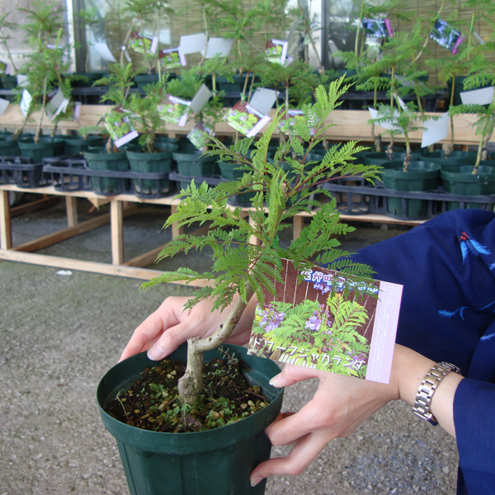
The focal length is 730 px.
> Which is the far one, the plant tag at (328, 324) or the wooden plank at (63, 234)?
the wooden plank
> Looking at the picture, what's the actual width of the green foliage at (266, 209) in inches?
7.3 in
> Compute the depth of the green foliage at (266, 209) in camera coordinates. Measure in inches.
27.5 in
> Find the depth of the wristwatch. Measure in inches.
28.1 in
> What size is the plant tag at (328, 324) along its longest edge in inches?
5.2 in
